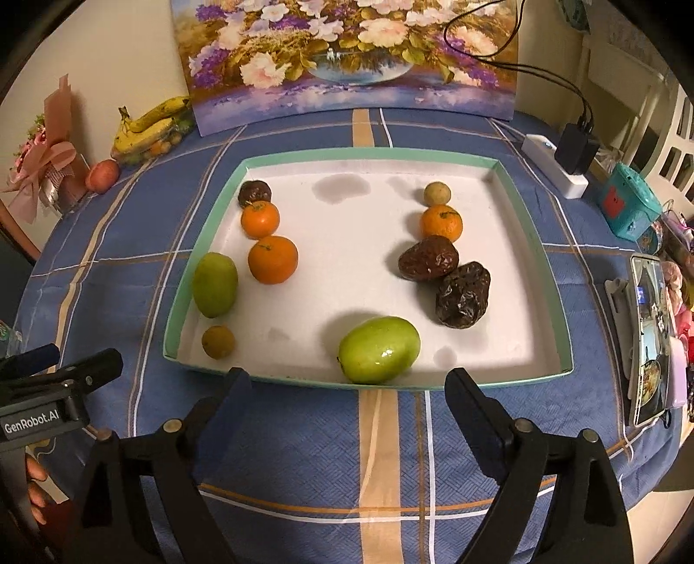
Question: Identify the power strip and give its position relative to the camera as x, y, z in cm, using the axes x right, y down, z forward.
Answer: (27.5, -21.4, 26.0)

